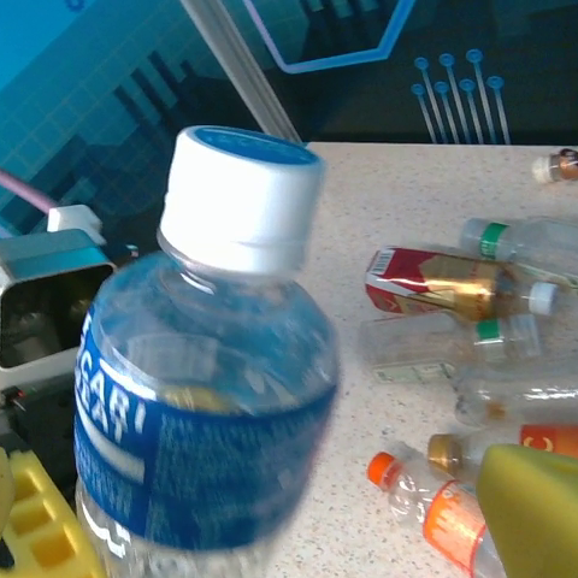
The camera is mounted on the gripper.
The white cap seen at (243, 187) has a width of 3.0 centimeters.
